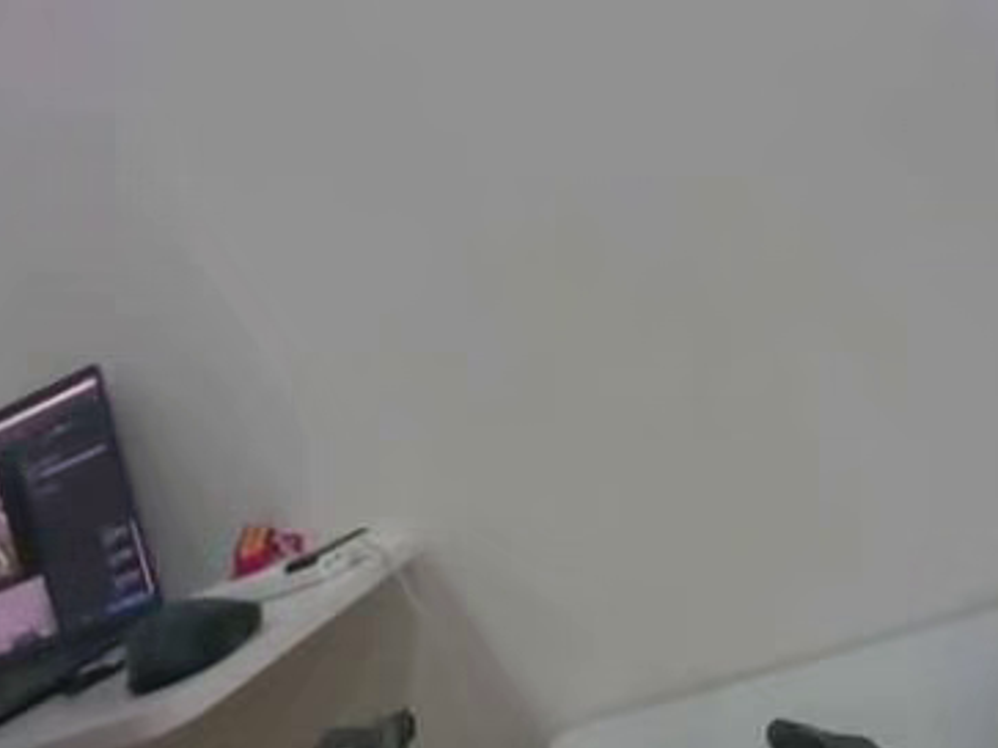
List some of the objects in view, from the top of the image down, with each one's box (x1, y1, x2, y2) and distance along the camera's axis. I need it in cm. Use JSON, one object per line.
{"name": "red snack packet", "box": [231, 525, 305, 578], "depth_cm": 74.5}
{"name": "white power strip", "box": [245, 542, 371, 602], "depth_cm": 69.5}
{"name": "black computer mouse", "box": [126, 597, 261, 693], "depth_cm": 52.3}

